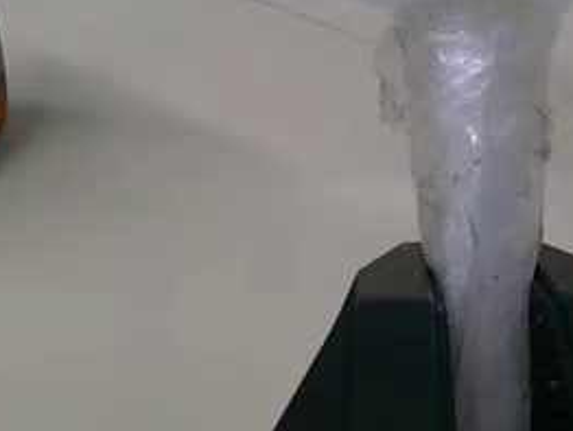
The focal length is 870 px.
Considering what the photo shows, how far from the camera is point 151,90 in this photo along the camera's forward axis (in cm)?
28.3

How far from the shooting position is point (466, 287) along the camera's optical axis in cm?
7.9

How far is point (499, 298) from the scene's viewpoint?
0.079 metres

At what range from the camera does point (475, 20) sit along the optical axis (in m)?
0.080

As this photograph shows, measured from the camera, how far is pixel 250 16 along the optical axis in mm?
315

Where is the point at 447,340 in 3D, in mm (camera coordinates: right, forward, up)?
(14, 73, -11)

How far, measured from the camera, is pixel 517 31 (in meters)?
0.080

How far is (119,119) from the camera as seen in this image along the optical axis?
10.75 inches

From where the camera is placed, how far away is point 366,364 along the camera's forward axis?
0.070 m

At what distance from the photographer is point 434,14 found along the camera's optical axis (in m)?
0.082
